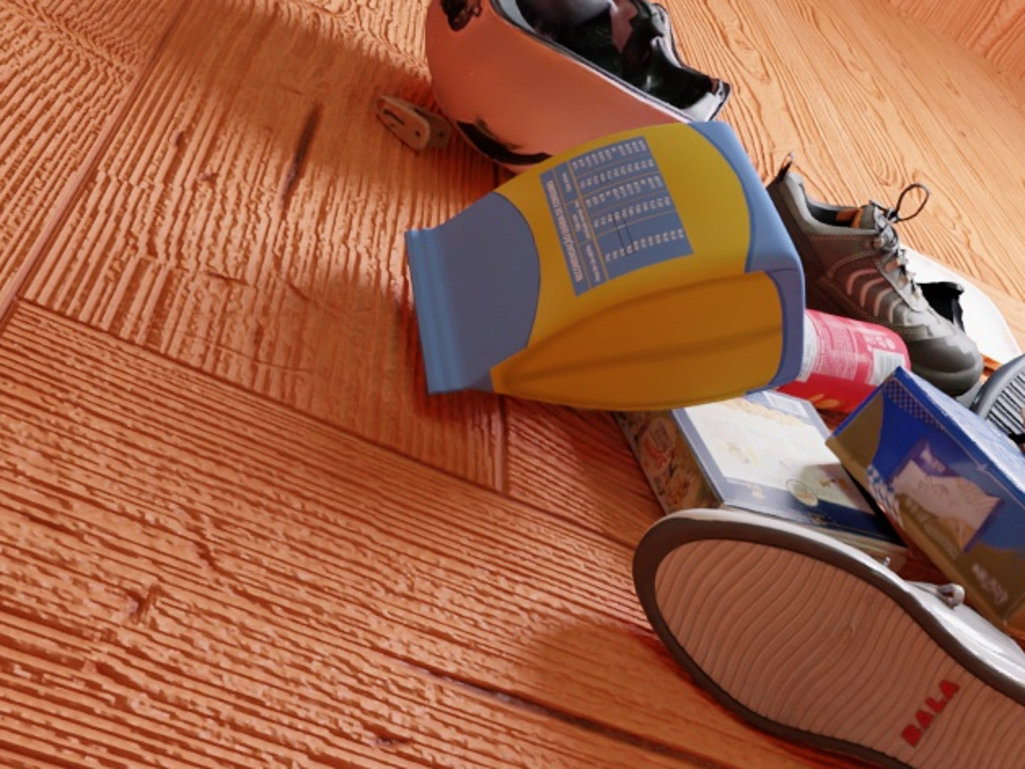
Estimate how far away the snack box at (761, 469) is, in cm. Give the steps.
Edges: (615, 415), (906, 558)
Real size parallel to the image plane ≈ 19.1 cm
Size in pixels = √((906 − 615)² + (558 − 415)²) = 324 px
Focal length ≈ 1500 px
Depth = focal length × real size ÷ size in pixels = 1500 × 19.1 ÷ 324 = 88.4 cm
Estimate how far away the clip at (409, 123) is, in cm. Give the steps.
Edges: (376, 105), (450, 139)
Real size parallel to the image plane ≈ 5.9 cm
Size in pixels = √((450 − 376)² + (139 − 105)²) = 81 px
Depth = focal length × real size ÷ size in pixels = 1500 × 5.9 ÷ 81 = 109.3 cm
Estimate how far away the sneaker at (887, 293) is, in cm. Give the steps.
Edges: (784, 164), (967, 393)
Real size parallel to the image plane ≈ 22.7 cm
Size in pixels = √((967 − 784)² + (393 − 164)²) = 293 px
Depth = focal length × real size ÷ size in pixels = 1500 × 22.7 ÷ 293 = 116.2 cm
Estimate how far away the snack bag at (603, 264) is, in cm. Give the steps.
Edges: (407, 264), (802, 267)
Real size parallel to the image plane ≈ 22.4 cm
Size in pixels = √((802 − 407)² + (267 − 264)²) = 395 px
Depth = focal length × real size ÷ size in pixels = 1500 × 22.4 ÷ 395 = 85.1 cm
